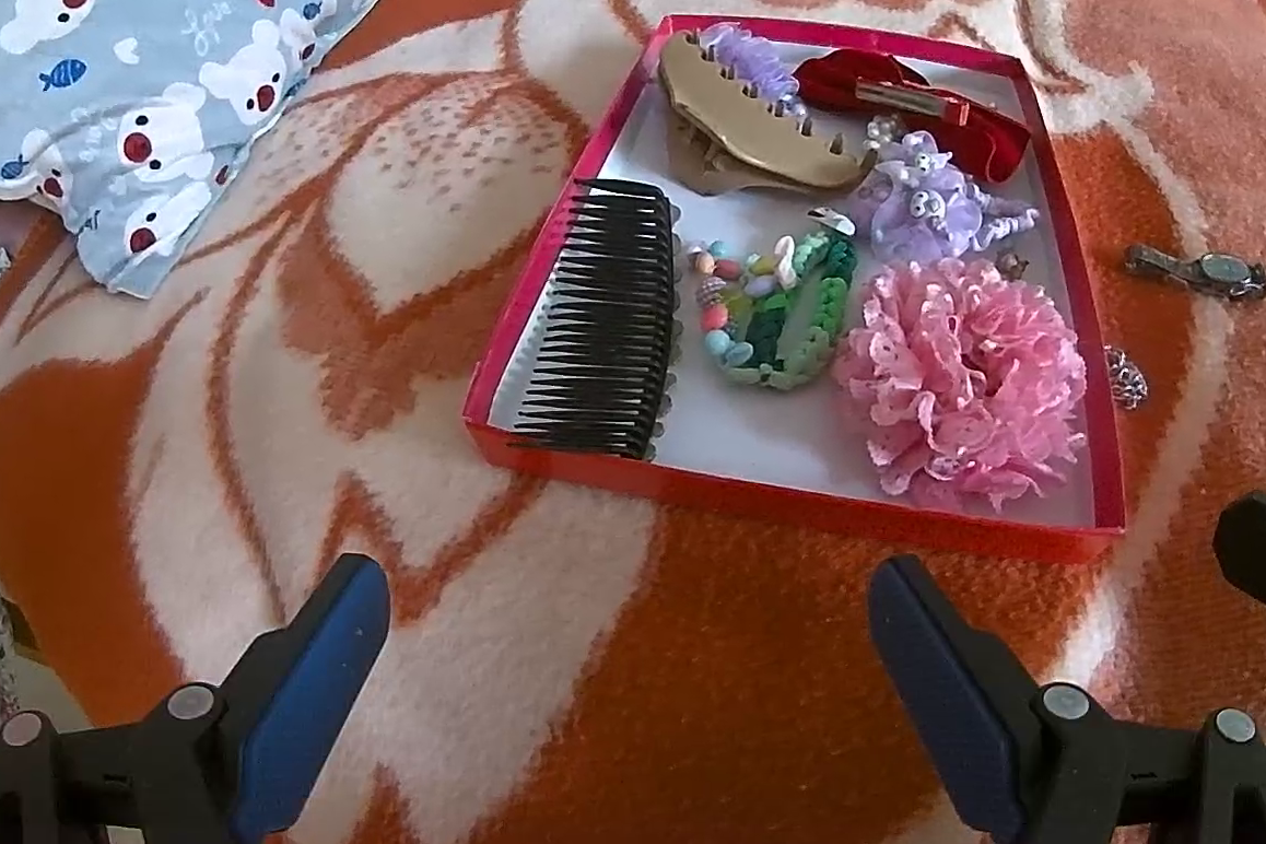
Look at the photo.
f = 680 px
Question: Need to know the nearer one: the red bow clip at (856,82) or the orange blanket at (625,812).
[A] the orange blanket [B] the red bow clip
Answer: [A]

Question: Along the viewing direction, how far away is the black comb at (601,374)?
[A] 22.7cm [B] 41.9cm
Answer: [A]

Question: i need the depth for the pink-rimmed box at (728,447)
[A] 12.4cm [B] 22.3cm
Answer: [B]

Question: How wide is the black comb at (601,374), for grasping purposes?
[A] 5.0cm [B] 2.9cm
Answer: [A]

